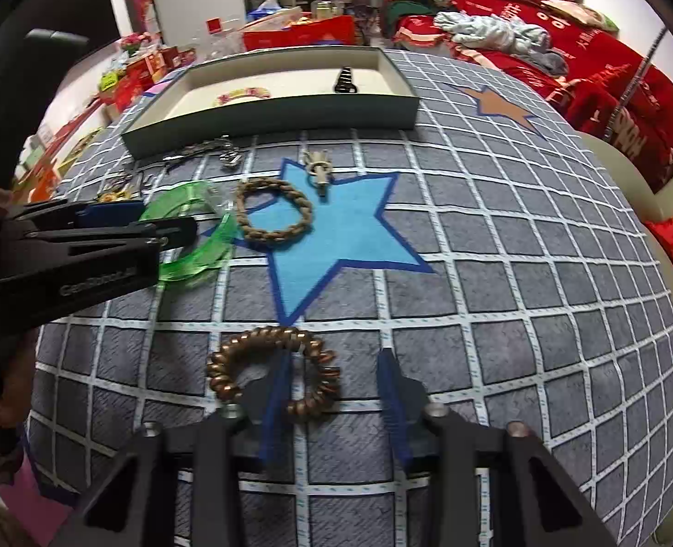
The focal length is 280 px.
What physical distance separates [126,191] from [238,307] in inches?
6.77

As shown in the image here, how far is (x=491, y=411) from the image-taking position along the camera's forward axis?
0.363ft

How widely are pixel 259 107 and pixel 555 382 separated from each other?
0.948 ft

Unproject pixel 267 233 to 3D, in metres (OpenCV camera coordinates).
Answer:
(-0.039, -0.023, 0.159)

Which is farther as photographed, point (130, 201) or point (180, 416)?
point (130, 201)

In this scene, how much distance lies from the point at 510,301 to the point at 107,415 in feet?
0.792

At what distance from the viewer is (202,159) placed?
0.212 m

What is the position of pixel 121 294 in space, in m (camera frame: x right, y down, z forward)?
(-0.083, 0.007, 0.087)

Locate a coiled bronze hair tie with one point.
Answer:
(230,364)

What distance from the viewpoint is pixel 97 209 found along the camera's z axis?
5.31 inches

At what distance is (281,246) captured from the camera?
6.35 inches

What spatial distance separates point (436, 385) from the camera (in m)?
0.120

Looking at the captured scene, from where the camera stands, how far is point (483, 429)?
71 millimetres

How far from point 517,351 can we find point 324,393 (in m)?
0.105

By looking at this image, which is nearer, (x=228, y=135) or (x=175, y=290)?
(x=175, y=290)

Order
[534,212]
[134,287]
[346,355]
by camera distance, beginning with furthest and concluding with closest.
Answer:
1. [534,212]
2. [346,355]
3. [134,287]

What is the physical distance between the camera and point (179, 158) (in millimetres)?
211

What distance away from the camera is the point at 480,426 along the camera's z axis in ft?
0.235
